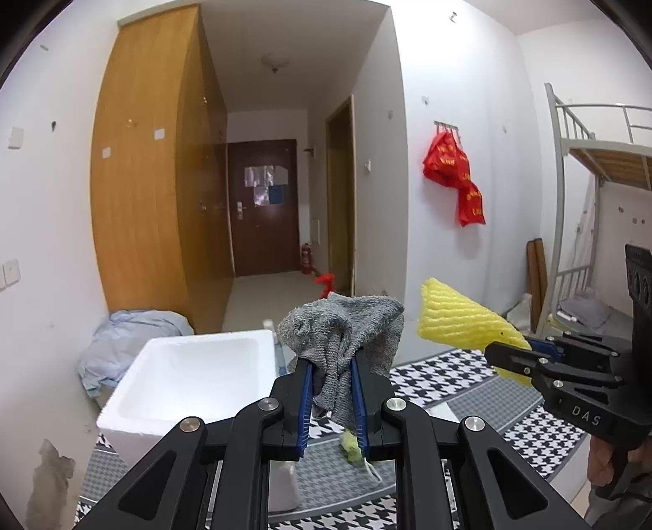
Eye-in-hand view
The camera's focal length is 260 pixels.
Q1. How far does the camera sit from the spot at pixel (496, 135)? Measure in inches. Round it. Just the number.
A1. 58

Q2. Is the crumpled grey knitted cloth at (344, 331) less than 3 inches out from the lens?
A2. nope

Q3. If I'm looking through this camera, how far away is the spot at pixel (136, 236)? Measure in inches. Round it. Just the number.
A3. 45

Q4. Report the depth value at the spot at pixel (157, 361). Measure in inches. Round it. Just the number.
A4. 10

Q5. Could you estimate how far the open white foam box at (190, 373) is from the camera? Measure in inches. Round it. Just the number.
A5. 12

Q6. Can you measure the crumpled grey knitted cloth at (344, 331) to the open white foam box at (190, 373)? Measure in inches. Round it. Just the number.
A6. 12

